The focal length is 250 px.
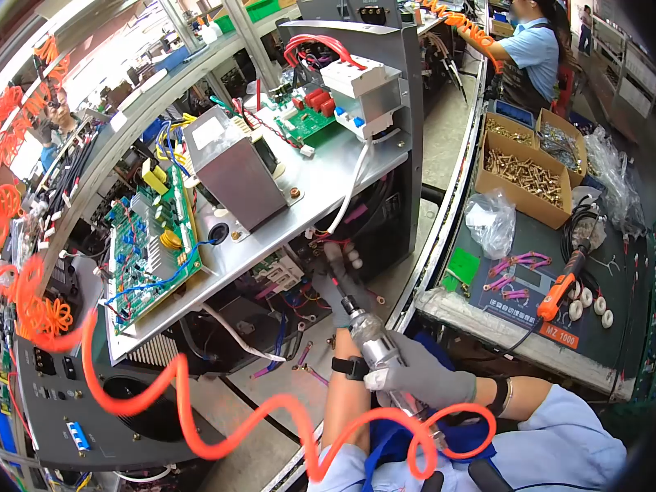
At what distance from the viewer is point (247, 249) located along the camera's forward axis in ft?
0.852

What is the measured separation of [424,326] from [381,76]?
523 mm

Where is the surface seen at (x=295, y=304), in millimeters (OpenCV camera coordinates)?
(-61, 110, 466)

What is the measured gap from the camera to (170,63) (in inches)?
19.93

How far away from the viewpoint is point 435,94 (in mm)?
761

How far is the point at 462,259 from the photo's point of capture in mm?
462

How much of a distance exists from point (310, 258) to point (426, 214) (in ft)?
1.034

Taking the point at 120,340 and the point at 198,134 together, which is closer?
the point at 198,134

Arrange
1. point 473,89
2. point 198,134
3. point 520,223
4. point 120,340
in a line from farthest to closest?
1. point 473,89
2. point 520,223
3. point 120,340
4. point 198,134

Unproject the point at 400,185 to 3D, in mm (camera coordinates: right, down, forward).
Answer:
(115, -94, 378)

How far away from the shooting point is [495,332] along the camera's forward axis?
14.97 inches

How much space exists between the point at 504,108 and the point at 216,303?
95.5 centimetres

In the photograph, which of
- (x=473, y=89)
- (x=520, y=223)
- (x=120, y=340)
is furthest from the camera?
(x=473, y=89)

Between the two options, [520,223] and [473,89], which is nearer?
[520,223]

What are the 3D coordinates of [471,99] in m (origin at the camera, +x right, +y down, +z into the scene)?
(0.533, -0.521, 0.694)

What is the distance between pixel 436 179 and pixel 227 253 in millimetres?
533

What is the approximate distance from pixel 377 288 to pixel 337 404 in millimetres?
252

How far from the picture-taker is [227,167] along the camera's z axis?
0.636 feet

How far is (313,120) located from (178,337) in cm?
49.0

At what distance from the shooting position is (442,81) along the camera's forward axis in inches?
29.60

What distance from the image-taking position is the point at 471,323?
1.318 ft

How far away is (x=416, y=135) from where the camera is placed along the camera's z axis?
0.815 ft

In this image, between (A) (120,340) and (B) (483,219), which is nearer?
(A) (120,340)
